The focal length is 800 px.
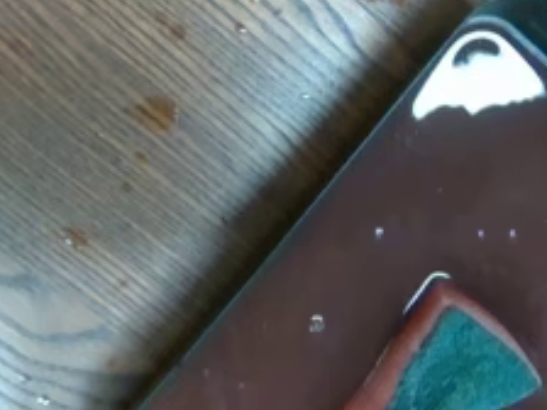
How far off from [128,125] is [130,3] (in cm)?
4.6

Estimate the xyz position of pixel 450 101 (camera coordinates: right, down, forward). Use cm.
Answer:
(6.7, -4.0, 31.3)

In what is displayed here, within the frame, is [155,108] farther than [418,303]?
No

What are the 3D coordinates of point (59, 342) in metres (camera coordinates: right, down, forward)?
(-0.089, 0.057, 0.320)

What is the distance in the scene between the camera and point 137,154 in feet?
1.010

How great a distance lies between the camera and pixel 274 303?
1.060ft

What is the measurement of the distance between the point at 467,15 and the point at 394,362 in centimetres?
13.7

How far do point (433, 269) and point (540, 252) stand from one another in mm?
44

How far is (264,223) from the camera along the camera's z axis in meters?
0.320

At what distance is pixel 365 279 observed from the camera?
325mm

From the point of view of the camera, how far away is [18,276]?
1.025 ft

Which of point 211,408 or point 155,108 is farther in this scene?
point 211,408

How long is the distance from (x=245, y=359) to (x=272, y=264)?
0.042 meters

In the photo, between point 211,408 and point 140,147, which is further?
point 211,408

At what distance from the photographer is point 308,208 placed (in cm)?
31.7

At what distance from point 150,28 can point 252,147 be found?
0.198 feet

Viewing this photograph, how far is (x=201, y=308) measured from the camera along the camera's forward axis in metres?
0.324

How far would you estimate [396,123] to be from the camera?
31.3 centimetres

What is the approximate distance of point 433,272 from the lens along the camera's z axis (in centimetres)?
32.8

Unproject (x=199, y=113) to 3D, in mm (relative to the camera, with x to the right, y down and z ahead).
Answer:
(-30, -35, 308)

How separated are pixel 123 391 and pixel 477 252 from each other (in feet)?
0.512
